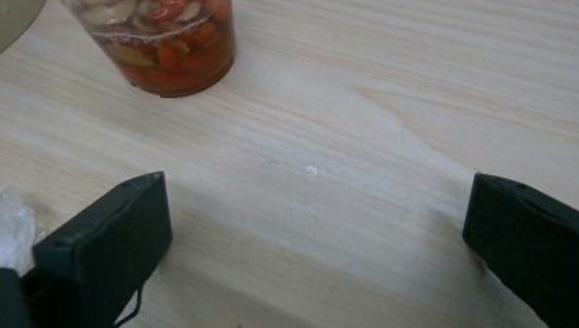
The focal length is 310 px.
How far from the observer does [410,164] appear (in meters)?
0.109

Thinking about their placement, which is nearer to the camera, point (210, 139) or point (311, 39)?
point (210, 139)

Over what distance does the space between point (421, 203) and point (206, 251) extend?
0.072 m

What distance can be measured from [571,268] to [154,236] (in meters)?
0.087

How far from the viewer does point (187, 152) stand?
0.366ft

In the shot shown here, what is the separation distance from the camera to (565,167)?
0.108 meters

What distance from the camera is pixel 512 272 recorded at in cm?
7.0

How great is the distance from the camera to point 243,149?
112 mm

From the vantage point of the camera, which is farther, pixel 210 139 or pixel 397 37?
pixel 397 37

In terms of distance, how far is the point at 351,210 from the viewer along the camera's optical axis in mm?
101

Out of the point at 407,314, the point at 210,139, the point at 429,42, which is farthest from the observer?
the point at 429,42

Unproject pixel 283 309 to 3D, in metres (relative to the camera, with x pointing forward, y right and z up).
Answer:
(0.088, -0.002, -0.042)

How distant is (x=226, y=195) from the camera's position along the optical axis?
104 millimetres

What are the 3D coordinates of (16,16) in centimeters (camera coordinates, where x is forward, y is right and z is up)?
(13.7, -12.4, 6.7)

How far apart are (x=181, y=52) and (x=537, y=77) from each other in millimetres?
143

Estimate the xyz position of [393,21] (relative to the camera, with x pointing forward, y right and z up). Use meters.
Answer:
(0.143, 0.049, 0.067)

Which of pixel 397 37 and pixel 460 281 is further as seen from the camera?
pixel 397 37

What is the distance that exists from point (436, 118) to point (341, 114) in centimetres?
3.7

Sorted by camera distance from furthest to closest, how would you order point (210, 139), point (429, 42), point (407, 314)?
point (429, 42), point (210, 139), point (407, 314)

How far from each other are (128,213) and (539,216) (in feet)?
0.279

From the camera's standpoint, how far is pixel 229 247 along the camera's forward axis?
9.6 centimetres

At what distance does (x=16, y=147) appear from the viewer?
0.113m

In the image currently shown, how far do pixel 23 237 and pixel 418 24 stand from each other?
0.577 ft
